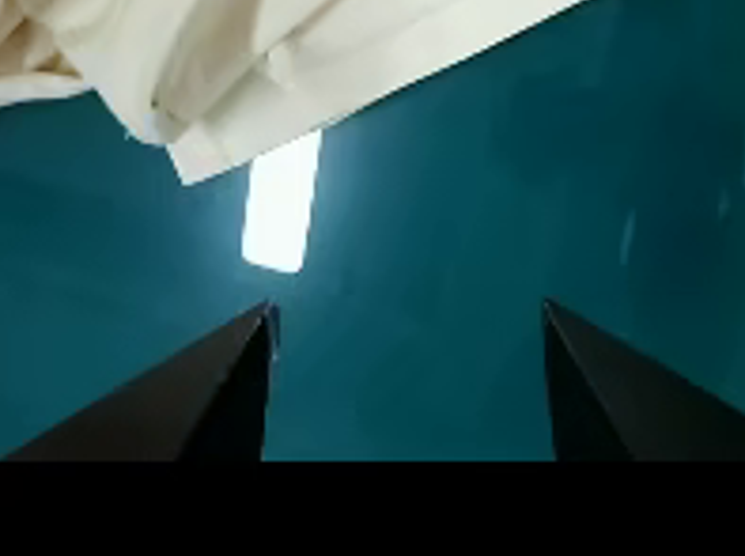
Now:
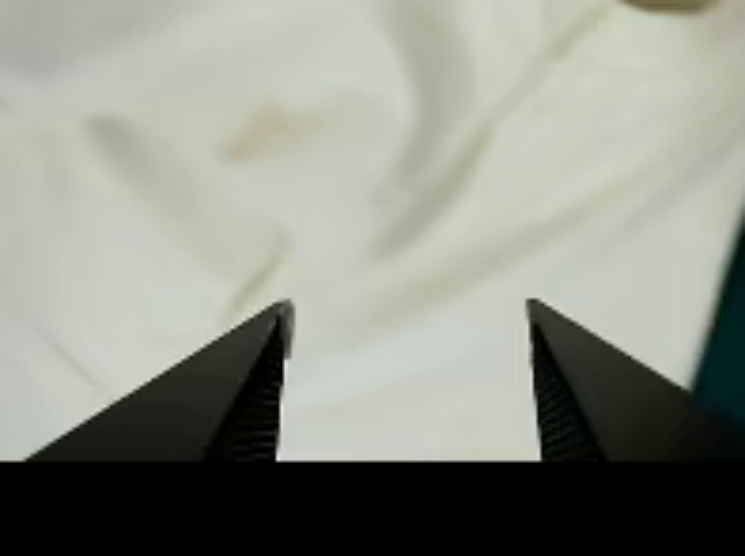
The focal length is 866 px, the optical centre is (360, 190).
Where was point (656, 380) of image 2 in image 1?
on the gripper
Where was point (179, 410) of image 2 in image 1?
on the gripper
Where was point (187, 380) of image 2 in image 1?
on the gripper
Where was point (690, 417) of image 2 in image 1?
on the gripper
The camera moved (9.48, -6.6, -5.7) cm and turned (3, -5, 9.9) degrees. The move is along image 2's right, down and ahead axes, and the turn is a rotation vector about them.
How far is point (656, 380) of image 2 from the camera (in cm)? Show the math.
In image 1: it moves with the camera, so can't triangulate
Depth ≈ 12.6 cm
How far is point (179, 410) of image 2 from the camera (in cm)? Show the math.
In image 1: it moves with the camera, so can't triangulate
Depth ≈ 11.9 cm
